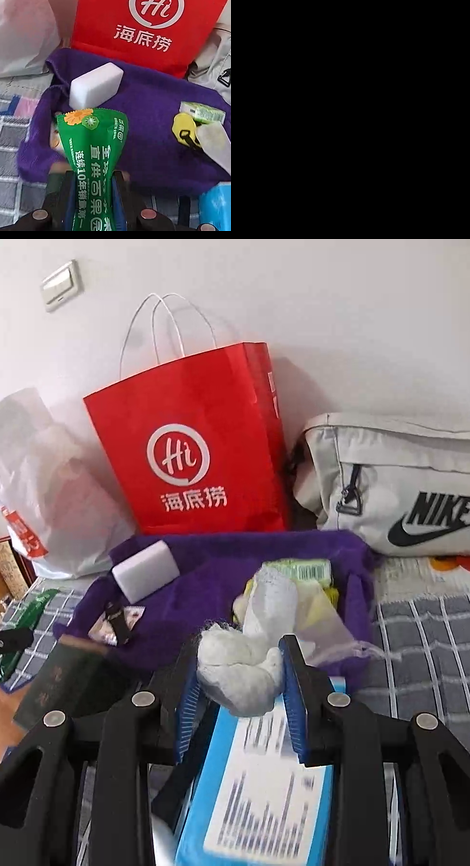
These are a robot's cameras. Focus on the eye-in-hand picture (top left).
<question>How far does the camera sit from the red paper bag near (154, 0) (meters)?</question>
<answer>0.234</answer>
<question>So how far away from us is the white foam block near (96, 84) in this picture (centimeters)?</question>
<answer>25.8</answer>
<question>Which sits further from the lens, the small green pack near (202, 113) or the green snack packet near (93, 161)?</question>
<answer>small green pack</answer>
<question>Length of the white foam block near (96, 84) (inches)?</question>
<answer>3.5</answer>
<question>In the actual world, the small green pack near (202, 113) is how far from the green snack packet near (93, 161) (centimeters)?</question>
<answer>25.2</answer>
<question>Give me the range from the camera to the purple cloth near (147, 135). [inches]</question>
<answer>11.4</answer>
